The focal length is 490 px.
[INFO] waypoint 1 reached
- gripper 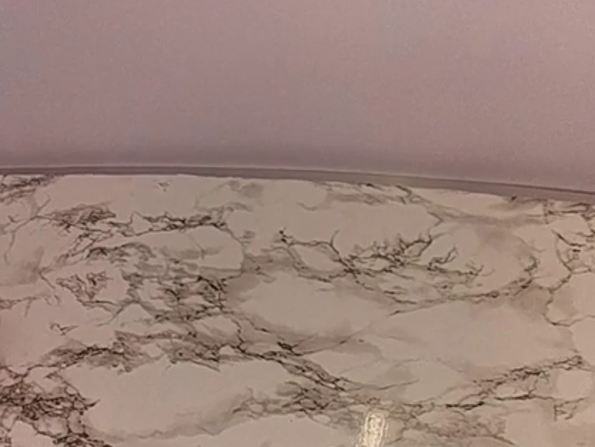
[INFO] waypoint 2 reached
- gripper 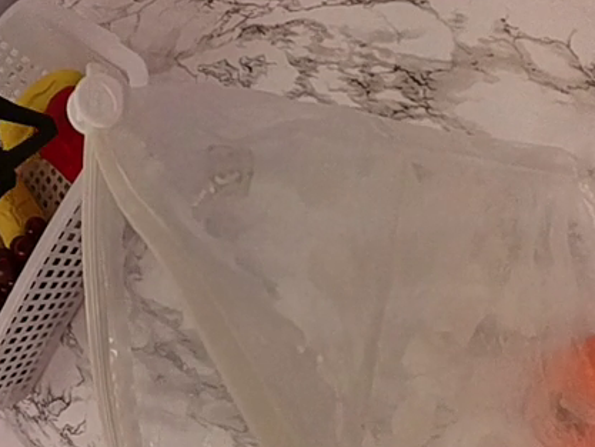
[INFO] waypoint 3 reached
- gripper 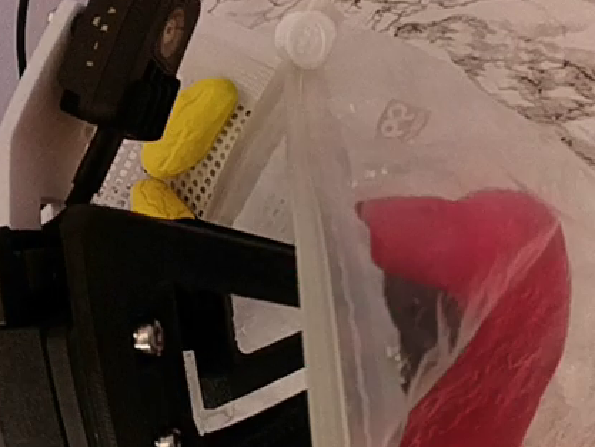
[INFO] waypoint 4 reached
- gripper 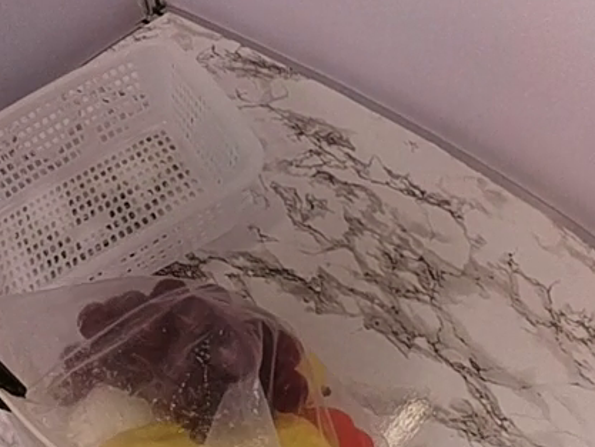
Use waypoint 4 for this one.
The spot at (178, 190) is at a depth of 52.4 centimeters.
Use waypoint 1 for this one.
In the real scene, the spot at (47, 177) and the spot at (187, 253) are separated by 28.3 centimeters, point to point.
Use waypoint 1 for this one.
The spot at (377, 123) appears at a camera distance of 48.8 centimeters.
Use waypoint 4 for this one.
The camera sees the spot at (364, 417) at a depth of 37.9 centimeters.
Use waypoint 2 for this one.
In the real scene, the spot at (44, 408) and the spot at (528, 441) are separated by 39.7 centimeters, point to point.
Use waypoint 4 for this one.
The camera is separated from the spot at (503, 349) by 40.2 centimeters.
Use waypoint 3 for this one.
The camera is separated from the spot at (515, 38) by 32.7 centimeters.
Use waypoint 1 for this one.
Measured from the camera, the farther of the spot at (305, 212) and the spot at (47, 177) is the spot at (47, 177).
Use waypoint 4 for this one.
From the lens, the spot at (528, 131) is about 46.5 centimeters away.
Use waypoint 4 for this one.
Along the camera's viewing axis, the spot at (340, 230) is 48.4 centimeters out.
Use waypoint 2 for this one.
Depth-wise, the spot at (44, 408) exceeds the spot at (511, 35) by 6.1 centimeters.
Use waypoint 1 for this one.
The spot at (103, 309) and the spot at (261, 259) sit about 17.0 centimeters from each other.
